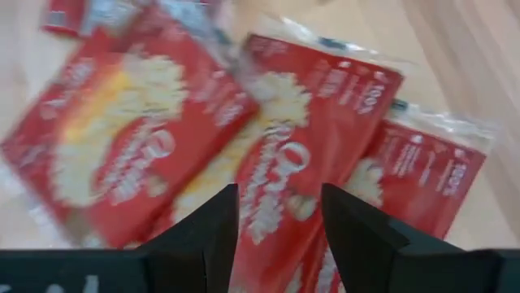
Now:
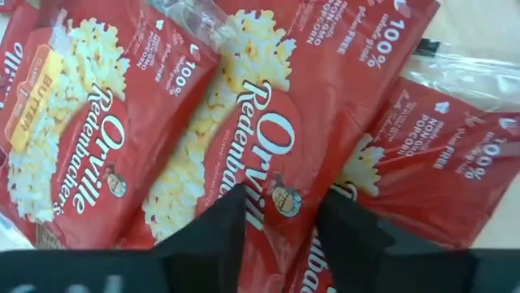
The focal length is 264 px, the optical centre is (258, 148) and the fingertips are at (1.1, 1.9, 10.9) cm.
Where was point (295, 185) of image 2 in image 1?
[308, 194]
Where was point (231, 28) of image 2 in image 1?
[265, 84]
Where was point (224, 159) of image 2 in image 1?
[249, 176]
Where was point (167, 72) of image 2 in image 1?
[217, 108]
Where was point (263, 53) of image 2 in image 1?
[286, 101]
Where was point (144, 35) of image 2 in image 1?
[204, 78]
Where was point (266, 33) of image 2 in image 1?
[289, 88]
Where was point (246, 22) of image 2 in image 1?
[274, 80]
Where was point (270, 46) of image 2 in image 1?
[292, 97]
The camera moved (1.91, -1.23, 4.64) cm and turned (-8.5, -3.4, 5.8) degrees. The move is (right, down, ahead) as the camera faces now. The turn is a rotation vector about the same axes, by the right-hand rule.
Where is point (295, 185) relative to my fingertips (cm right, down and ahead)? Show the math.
Same point in image 1: (308, 194)
Lens distortion: small
Without the rotation = (308, 194) rotated by (8.5, 3.4, -5.8) degrees = (326, 149)
Shift in y = 149 − 185 = -36 px
Pixels from centre = 149 − 148 = 1 px
Depth = (focal length × move down − pixels from centre × move ahead) ÷ shift = (264 × (-1.23) − 1 × 4.64) ÷ (-36) = (-324.72 − 4.64) ÷ (-36) = -329.36 ÷ (-36) = 9.1 cm
Right of the camera = (x − centre x) × depth ÷ focal length = (295 − 258) × 9.1 ÷ 264 = 1.3 cm
Down from the camera = (y − centre y) × depth ÷ focal length = (185 − 148) × 9.1 ÷ 264 = 1.3 cm
Offset = (right, down, depth) − fingertips = (1.3, 1.3, 9.1) − (1.1, 1.9, 10.9) = (0.2, -0.6, -1.8) cm
Would the fingertips close on that exact spot? maybe
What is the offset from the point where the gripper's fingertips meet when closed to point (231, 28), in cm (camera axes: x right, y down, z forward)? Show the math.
Same point in image 1: (265, 84)
Lens distortion: small
Without the rotation = (265, 84) rotated by (8.5, 3.4, -5.8) degrees = (273, 39)
Shift in x = 273 − 231 = 42 px
Pixels from centre = 273 − 258 = 15 px
Depth = (focal length × move right − pixels from centre × move ahead) ÷ shift = (264 × 1.91 − 15 × 4.64) ÷ 42 = (504.24 − 69.6) ÷ 42 = 434.64 ÷ 42 = 10.3 cm
Right of the camera = (x − centre x) × depth ÷ focal length = (231 − 258) × 10.3 ÷ 264 = -1.1 cm
Down from the camera = (y − centre y) × depth ÷ focal length = (28 − 148) × 10.3 ÷ 264 = -4.7 cm
Offset = (right, down, depth) − fingertips = (-1.1, -4.7, 10.3) − (1.1, 1.9, 10.9) = (-2.2, -6.6, -0.6) cm
Would the fingertips close on that exact spot? no
